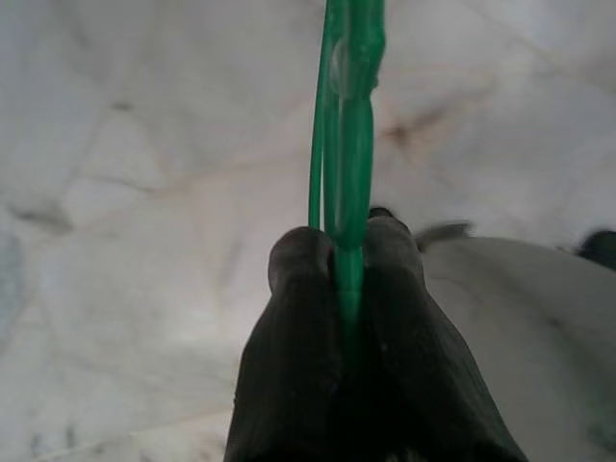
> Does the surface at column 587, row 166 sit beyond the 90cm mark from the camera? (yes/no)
no
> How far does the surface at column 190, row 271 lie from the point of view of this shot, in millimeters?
The surface at column 190, row 271 sits about 642mm away.
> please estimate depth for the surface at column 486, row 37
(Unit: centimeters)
It's roughly 55.8cm from the lens.
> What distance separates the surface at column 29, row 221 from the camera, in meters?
That's 0.669m.
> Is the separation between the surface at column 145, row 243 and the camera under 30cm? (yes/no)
no
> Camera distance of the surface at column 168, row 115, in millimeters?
Roughly 614mm.
